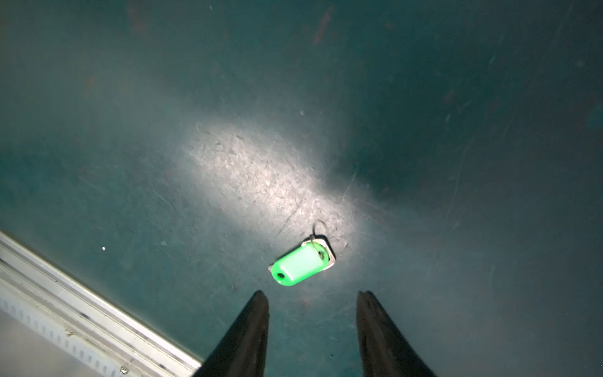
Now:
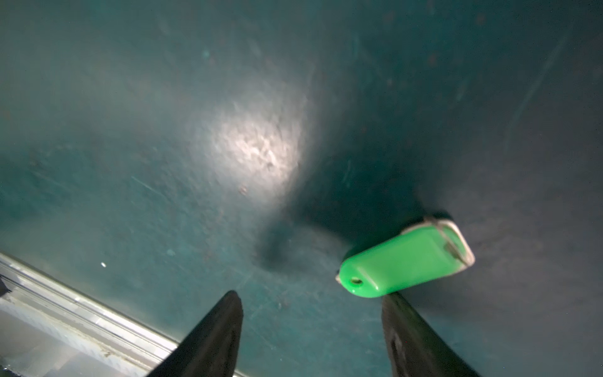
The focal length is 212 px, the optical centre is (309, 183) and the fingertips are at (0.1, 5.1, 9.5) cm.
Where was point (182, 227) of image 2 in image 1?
[177, 227]
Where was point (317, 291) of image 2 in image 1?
[257, 277]
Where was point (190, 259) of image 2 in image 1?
[176, 249]
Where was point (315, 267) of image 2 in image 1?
[257, 261]
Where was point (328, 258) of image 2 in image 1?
[265, 255]
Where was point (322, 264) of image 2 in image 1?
[261, 259]
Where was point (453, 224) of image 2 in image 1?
[324, 241]
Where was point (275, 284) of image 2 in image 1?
[232, 271]
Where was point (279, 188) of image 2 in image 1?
[244, 211]
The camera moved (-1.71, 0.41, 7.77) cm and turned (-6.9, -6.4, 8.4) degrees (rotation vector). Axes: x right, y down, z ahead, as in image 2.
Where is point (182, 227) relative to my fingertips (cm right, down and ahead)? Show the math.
Same point in image 1: (177, 227)
Lens distortion: small
Without the rotation = (177, 227) rotated by (6.9, 6.4, -8.4) degrees = (215, 215)
Parallax in x = 215 − 182 = 33 px
Pixels from centre = 215 − 309 = -94 px
Depth = (focal length × move right − pixels from centre × move ahead) ÷ parallax = (212 × (-1.71) − (-94) × 7.77) ÷ 33 = (-362.52 − (-730.38)) ÷ 33 = 367.86 ÷ 33 = 11.1 cm
Right of the camera = (x − centre x) × depth ÷ focal length = (182 − 309) × 11.1 ÷ 212 = -6.6 cm
Down from the camera = (y − centre y) × depth ÷ focal length = (227 − 183) × 11.1 ÷ 212 = 2.3 cm
Offset = (right, down, depth) − fingertips = (-6.6, 2.3, 11.1) − (0.1, 5.1, 9.5) = (-6.7, -2.8, 1.6) cm
Between the fingers? no
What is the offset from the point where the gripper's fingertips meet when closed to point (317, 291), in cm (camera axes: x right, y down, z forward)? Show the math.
Same point in image 1: (257, 277)
Lens distortion: small
Without the rotation = (257, 277) rotated by (6.9, 6.4, -8.4) degrees = (295, 251)
Parallax in y = 251 − 291 = -40 px
Pixels from centre = 251 − 183 = 68 px
Depth = (focal length × move down − pixels from centre × move ahead) ÷ parallax = (212 × 0.41 − 68 × 7.77) ÷ (-40) = (86.92 − 528.36) ÷ (-40) = -441.44 ÷ (-40) = 11.0 cm
Right of the camera ≈ 0.4 cm
Down from the camera ≈ 5.2 cm
Offset = (right, down, depth) − fingertips = (0.4, 5.2, 11.0) − (0.1, 5.1, 9.5) = (0.3, 0.1, 1.5) cm
Between the fingers? maybe
